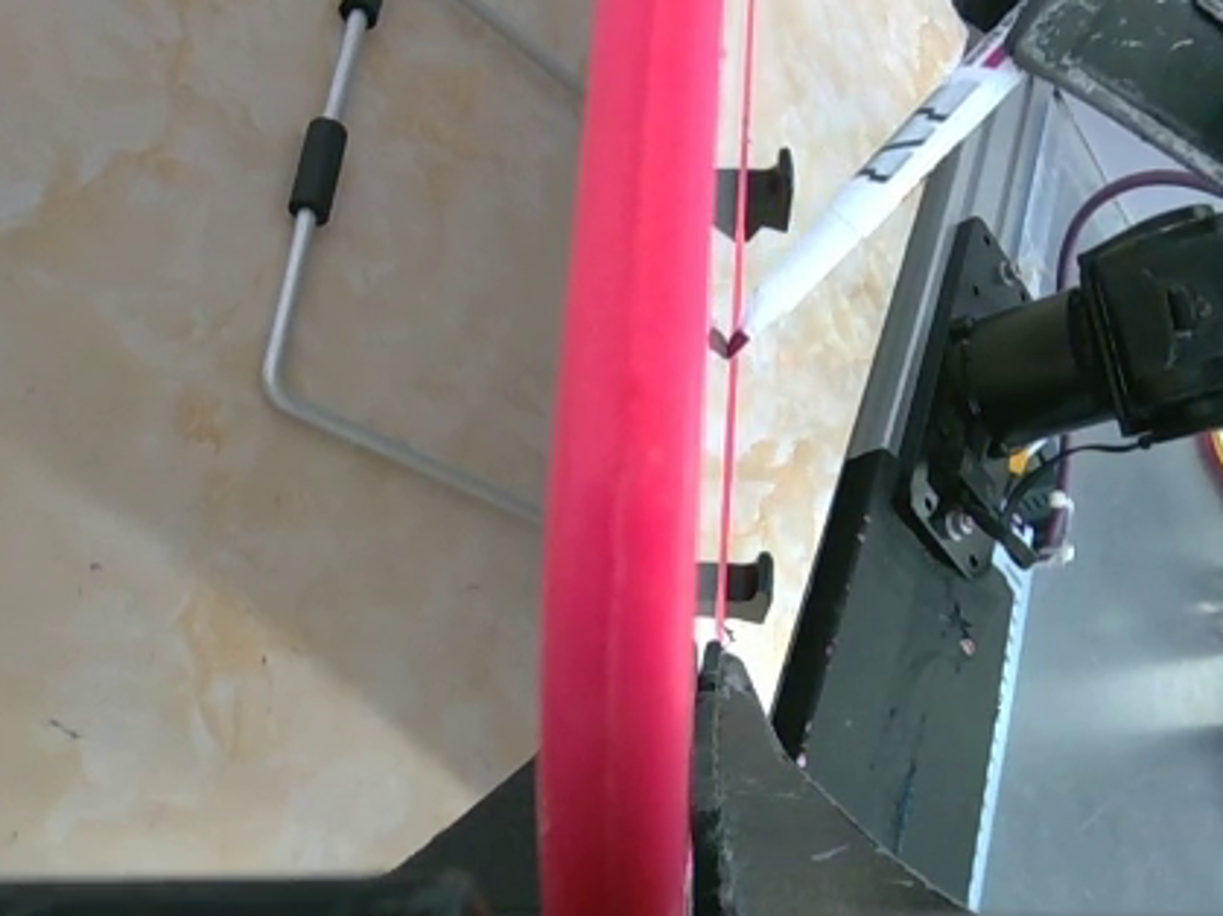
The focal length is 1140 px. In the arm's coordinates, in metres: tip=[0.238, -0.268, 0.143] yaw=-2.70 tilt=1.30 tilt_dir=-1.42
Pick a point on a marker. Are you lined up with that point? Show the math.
Marker: at (950, 126)
Spot straight below the gripper: (204, 767)
Offset right in the image ≈ 0.062 m
Offset up in the image ≈ 0.111 m
Image right, in the arm's axes = (cos(yaw), sin(yaw)) = (cos(-2.70), sin(-2.70)) = (-0.904, -0.427)
Image up, in the arm's axes = (-sin(yaw), cos(yaw)) = (0.427, -0.904)
Move = offset right × image right + offset up × image up = 0.062 × (-0.904, -0.427) + 0.111 × (0.427, -0.904) = (-0.009, -0.127) m
New position = tip + move = (0.238, -0.268) + (-0.009, -0.127) = (0.229, -0.395) m
Length of the move = √((-0.009)² + (-0.127)²) = 0.127 m
Lined up (within 0.02 m)? 0.127 ≥ 0.02, so no
